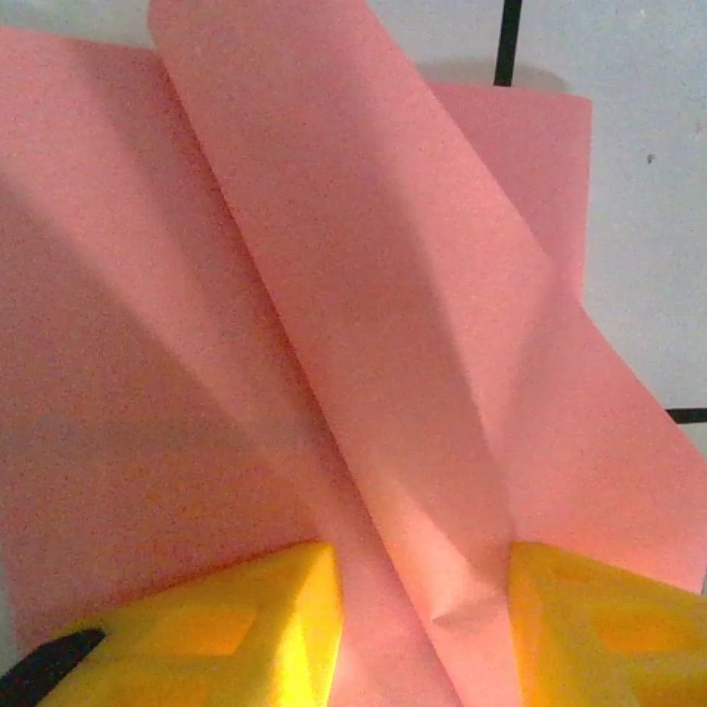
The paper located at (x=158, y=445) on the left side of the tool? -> yep
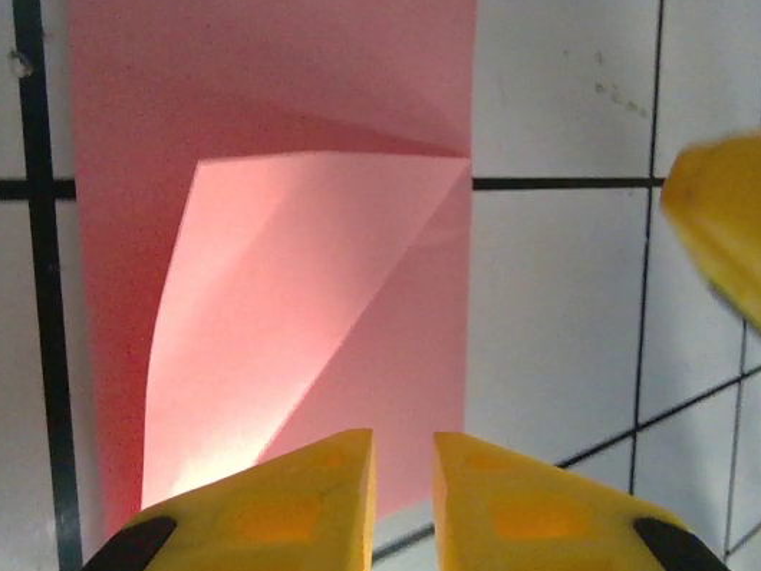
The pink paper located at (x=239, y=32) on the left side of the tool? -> yep
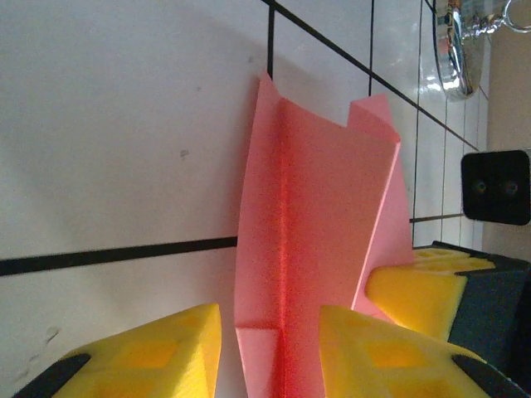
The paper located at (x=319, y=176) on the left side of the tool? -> nope
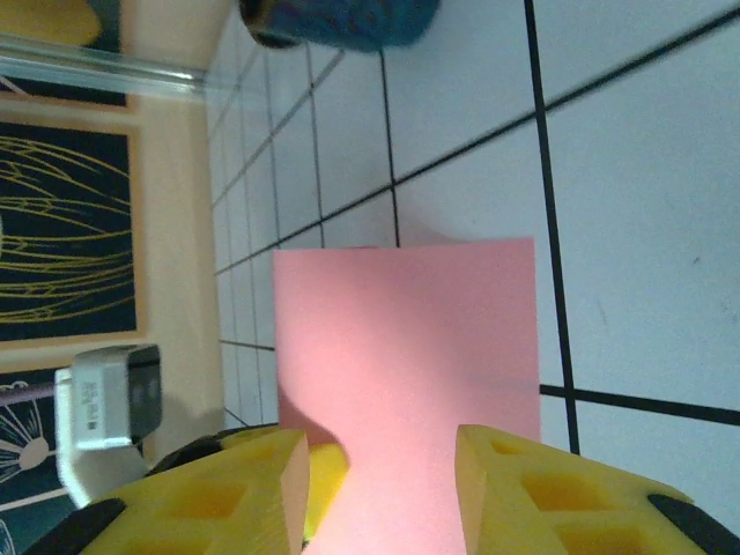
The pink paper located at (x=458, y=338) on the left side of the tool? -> nope
